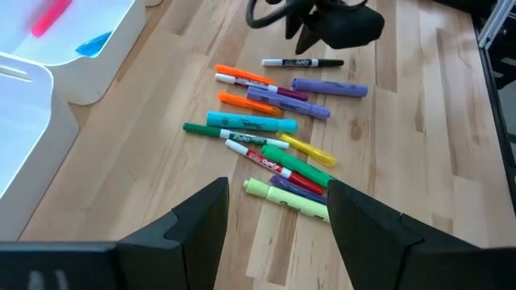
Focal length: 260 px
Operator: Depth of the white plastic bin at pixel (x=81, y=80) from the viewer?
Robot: 28.4 cm
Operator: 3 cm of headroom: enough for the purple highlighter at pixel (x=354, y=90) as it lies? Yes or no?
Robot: yes
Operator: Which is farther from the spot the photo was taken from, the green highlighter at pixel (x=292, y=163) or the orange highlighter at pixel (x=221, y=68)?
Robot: the orange highlighter
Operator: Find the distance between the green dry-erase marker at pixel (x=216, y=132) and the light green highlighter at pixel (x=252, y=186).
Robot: 8.4 cm
